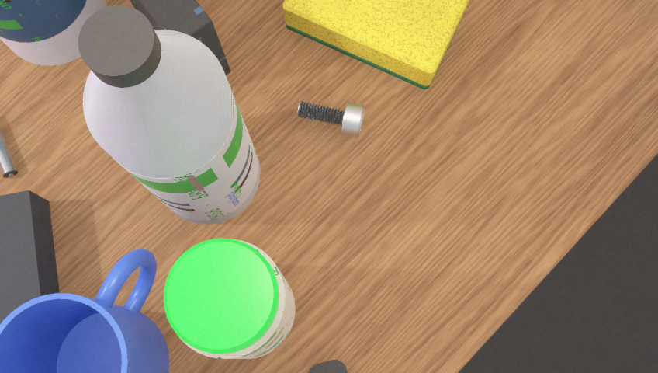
Determine whether the bolt near <332, 116> or the jar near <229, 300> is closer to the camera. -> jar
what is the distance from camera to the mug near <84, 332> minus the distance to the bottle near <167, 115>
In centimeters, please. Number only. -> 15.2
between pixel <466, 308> and pixel <131, 126> which is further from camera -> pixel <466, 308>
Under 20 cm from the camera, pixel <178, 89>? -> nope
Distance, the mug near <84, 332> to the jar near <229, 300>? In centimeters, please. Number only. -> 15.8
Which is closest to the camera between pixel <160, 155> and pixel <514, 109>? -> pixel <160, 155>
Please give distance of the bolt near <332, 116> from the bottle near <167, 115>. In centimeters, please. Number only. -> 18.6
As seen in the photo, which lies farther from the camera: pixel <183, 306> or pixel <595, 186>? -> pixel <595, 186>
